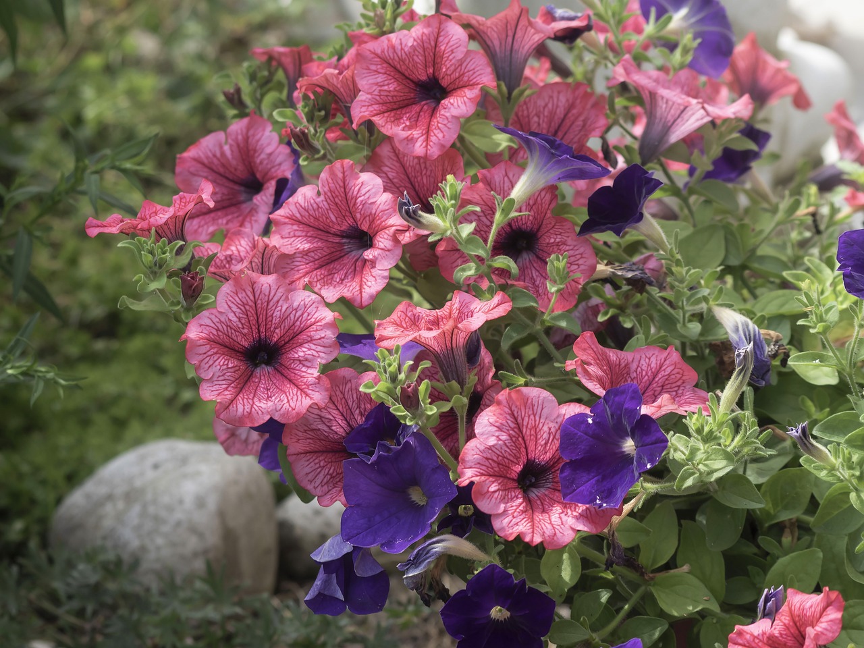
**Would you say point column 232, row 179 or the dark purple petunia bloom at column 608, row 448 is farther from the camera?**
point column 232, row 179

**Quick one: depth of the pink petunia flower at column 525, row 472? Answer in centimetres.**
54.8

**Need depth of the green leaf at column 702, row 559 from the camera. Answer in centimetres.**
58.5

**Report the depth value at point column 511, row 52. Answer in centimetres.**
62.4

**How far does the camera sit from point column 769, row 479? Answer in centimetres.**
59.2

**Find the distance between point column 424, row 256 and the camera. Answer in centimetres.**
61.3

